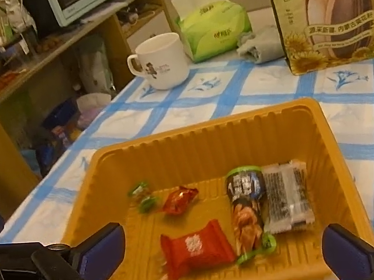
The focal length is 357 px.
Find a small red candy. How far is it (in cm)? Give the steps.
Pixel: (180, 198)
Endpoints: (168, 215), (189, 187)
Apparent size = √((189 − 168)² + (215 − 187)²) = 35 px
Real size ≈ 3.9 cm
Distance from the camera = focal length × real size / apparent size = 357 × 3.9 / 35 = 39.8 cm
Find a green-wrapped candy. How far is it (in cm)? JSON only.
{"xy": [143, 195], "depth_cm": 41.6}
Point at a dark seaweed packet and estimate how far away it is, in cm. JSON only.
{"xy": [289, 197], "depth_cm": 33.9}
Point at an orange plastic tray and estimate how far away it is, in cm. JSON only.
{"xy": [339, 157], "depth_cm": 30.6}
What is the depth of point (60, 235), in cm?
41.5
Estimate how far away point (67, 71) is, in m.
1.416
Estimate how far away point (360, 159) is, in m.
0.384
